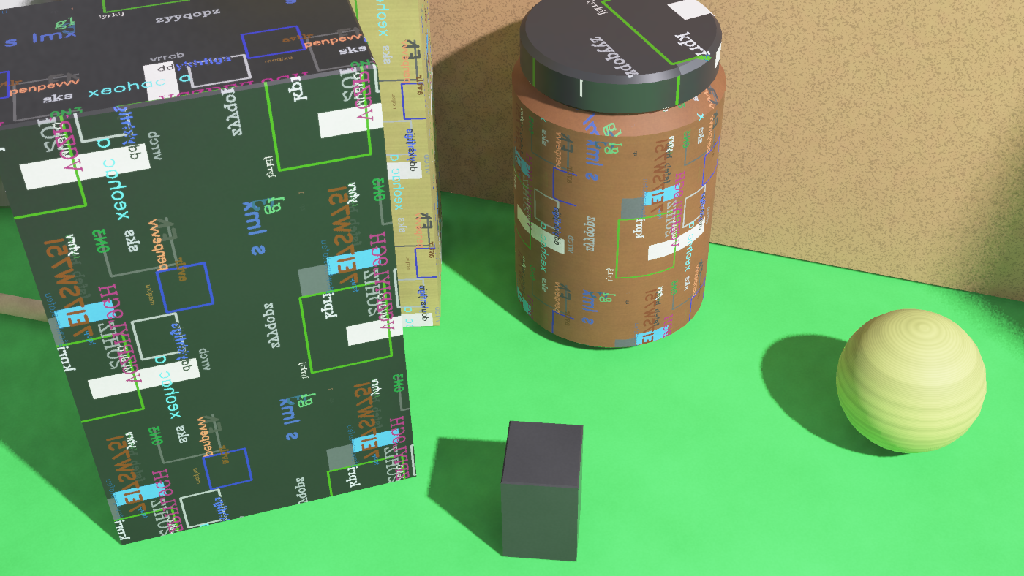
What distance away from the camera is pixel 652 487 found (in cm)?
44.7

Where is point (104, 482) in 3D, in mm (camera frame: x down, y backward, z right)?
(61, -411, -127)

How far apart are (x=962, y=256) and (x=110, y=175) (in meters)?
0.326

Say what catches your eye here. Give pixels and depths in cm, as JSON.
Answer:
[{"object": "ball", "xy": [910, 381], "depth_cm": 42.5}, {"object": "block", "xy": [542, 490], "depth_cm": 40.2}]

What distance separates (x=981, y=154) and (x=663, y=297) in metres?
0.127

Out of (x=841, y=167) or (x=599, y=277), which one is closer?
(x=599, y=277)

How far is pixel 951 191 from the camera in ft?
1.619

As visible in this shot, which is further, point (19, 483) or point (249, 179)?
point (19, 483)

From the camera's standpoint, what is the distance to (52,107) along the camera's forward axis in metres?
0.332

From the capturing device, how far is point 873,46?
467 mm

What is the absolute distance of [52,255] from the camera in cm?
35.3

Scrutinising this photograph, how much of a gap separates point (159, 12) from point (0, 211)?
24.2 centimetres

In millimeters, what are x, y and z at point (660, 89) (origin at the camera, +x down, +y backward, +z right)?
(-64, -424, 48)

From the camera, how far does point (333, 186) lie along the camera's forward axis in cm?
36.6

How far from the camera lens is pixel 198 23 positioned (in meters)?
0.364

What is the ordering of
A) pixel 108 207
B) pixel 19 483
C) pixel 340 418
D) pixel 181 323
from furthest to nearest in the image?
pixel 19 483
pixel 340 418
pixel 181 323
pixel 108 207

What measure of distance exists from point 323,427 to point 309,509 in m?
0.035

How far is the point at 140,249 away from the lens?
1.182 ft
